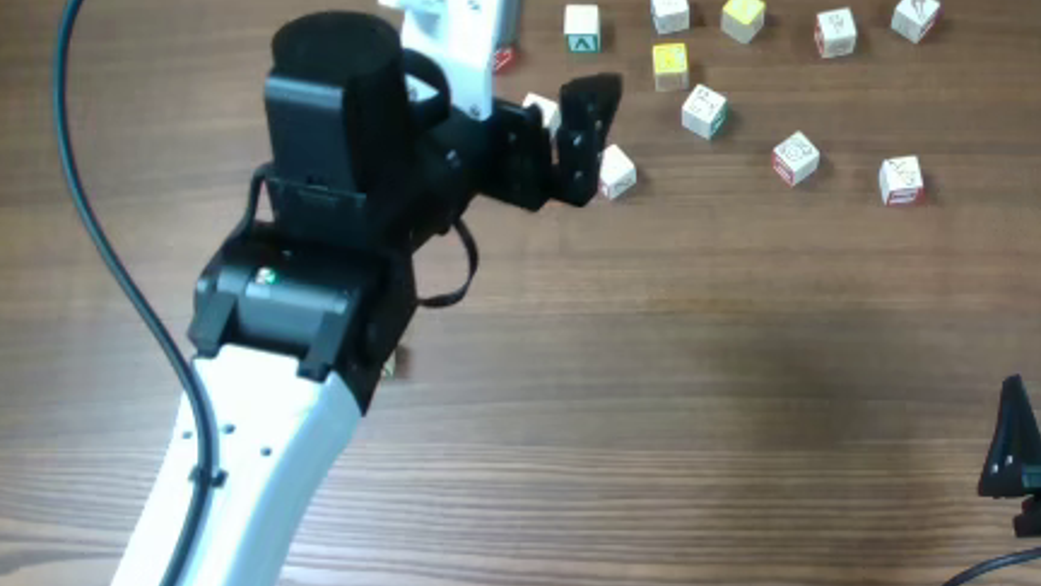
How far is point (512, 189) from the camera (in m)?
0.616
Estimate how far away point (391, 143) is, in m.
0.506
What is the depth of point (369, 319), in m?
0.487
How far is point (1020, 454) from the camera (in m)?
0.681
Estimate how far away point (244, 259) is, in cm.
48.8
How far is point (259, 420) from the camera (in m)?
0.453
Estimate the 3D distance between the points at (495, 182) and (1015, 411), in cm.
35.9
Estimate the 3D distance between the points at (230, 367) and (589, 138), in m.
0.231
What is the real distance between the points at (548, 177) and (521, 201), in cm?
2.1
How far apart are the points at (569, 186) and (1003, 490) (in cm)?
33.1
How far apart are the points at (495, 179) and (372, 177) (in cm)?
10.8
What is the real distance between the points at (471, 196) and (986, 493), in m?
0.381
